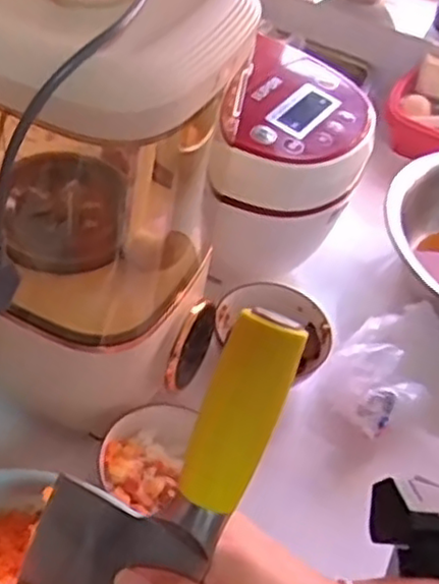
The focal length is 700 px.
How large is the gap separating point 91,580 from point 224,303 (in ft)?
1.357

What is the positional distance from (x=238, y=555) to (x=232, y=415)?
0.213ft

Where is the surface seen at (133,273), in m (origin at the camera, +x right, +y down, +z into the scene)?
(-0.072, -0.016, 0.582)

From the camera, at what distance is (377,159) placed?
3.391ft

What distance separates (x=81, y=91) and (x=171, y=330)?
318 mm

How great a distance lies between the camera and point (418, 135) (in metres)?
1.006

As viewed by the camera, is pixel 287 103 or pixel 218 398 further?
pixel 287 103

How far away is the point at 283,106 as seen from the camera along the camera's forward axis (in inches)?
27.54

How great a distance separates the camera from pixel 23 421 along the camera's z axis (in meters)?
0.644

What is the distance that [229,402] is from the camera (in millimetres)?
293

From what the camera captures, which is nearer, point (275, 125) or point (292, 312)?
point (275, 125)

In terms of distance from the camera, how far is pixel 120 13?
418 mm

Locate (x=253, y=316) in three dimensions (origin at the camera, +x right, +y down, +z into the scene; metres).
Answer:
(0.013, 0.010, 0.285)

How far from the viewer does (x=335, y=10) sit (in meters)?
1.135

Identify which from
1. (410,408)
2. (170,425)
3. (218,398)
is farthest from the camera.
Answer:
(410,408)

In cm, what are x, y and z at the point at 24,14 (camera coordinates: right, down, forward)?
(-11.6, -16.6, 40.9)

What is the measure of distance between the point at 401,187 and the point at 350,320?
0.191 meters

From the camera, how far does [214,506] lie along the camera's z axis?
29.3 cm

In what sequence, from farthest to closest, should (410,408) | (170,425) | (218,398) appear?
(410,408) > (170,425) > (218,398)

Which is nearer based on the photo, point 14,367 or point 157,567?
point 157,567

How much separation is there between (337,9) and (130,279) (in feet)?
2.465

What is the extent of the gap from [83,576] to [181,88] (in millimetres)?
276

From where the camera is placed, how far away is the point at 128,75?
39.6 cm
